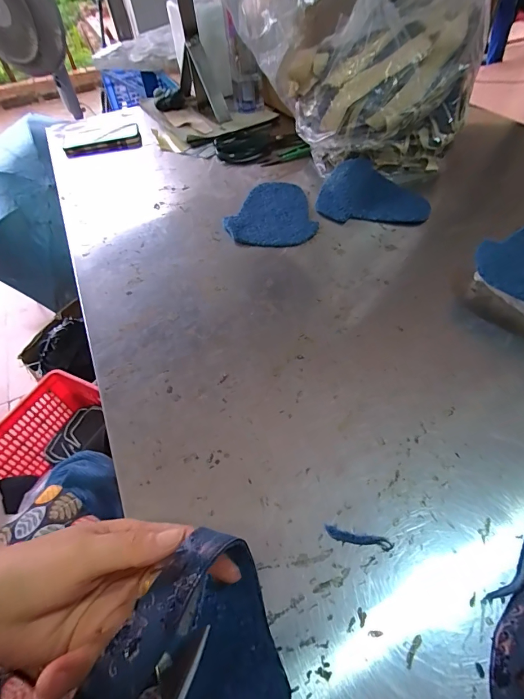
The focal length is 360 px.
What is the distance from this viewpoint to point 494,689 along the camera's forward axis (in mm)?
199

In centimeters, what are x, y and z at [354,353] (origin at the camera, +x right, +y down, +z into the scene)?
(9.2, 0.4, 35.6)

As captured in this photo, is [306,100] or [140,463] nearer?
[140,463]

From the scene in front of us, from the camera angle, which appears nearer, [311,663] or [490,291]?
[311,663]

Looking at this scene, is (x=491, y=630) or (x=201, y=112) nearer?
(x=491, y=630)

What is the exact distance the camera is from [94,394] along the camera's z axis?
1096 millimetres

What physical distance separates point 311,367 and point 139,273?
26.0 centimetres

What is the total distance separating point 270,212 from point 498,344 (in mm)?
339

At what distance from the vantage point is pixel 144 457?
0.301 m

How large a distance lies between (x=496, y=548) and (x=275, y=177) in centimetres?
57.4

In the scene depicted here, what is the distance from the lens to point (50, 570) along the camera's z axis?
0.609ft

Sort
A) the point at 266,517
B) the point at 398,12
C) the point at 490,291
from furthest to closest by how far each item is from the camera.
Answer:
the point at 398,12
the point at 490,291
the point at 266,517

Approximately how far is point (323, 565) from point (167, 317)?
0.284 metres

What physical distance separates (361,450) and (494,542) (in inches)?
4.09

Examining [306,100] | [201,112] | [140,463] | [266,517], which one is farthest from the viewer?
[201,112]

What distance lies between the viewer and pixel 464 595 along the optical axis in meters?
0.229

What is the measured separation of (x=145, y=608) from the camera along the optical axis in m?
0.180

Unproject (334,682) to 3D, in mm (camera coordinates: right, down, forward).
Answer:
(42, 192, 207)

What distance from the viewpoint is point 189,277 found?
1.467ft

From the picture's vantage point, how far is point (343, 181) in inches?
21.11

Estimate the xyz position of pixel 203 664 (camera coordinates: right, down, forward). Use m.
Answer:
(-0.034, 0.184, 0.210)

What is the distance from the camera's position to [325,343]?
0.366m

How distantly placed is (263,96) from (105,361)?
2.372 feet
